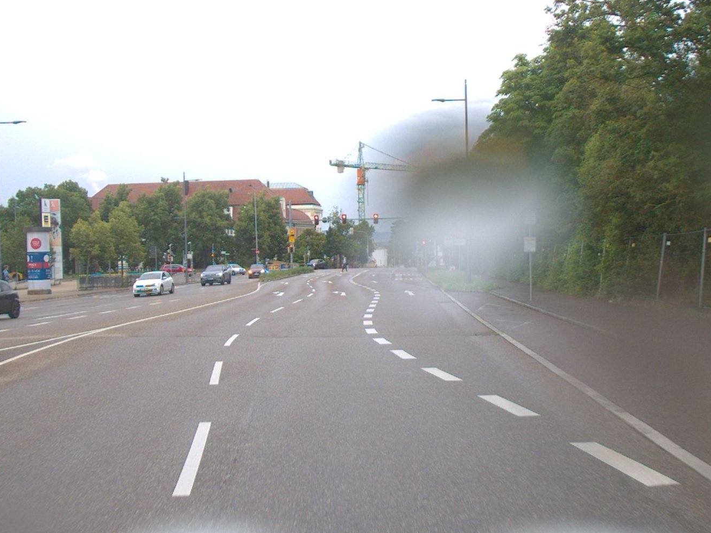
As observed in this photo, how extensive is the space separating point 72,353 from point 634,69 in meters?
16.6

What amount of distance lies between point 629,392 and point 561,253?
3231 cm

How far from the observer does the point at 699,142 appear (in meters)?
21.6

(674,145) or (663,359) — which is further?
(674,145)

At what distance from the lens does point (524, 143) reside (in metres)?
45.2

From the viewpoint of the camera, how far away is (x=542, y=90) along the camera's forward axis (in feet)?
149

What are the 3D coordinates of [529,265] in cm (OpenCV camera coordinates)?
(1000, -5, 4983)

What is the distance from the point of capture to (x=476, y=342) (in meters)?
17.1

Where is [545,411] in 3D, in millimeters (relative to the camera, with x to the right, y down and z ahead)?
(2016, 1470, 9158)

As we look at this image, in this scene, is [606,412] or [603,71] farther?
[603,71]

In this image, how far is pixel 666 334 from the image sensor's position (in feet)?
52.8

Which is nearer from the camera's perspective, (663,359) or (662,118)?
(663,359)

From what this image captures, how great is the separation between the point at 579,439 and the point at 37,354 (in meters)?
11.2

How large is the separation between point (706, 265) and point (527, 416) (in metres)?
17.4

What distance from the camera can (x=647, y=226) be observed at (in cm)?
2740

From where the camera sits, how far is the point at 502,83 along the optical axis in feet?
153

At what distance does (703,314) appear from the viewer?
67.8 feet

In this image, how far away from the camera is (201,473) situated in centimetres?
658

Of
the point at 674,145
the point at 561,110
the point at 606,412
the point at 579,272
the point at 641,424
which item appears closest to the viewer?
the point at 641,424

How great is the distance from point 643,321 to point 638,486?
13.9m

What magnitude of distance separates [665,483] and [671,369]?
6.21 metres

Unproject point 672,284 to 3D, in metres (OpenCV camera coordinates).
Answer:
(9.14, 0.49, 24.86)

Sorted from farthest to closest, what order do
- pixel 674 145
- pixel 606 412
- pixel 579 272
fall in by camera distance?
pixel 579 272 > pixel 674 145 > pixel 606 412
